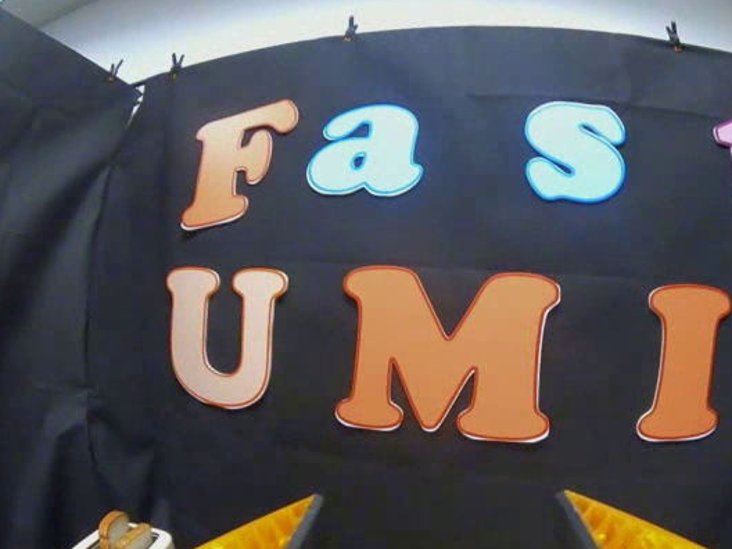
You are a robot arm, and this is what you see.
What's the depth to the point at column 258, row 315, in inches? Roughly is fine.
Approximately 33 inches.
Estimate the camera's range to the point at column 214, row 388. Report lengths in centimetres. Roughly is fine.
Roughly 83 centimetres.
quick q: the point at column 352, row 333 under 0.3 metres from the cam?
No
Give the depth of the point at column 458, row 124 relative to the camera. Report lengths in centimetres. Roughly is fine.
That's 79 centimetres.
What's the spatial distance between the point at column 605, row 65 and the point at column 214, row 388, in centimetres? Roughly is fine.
Roughly 107 centimetres.
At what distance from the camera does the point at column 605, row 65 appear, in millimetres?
It's 732 millimetres away.
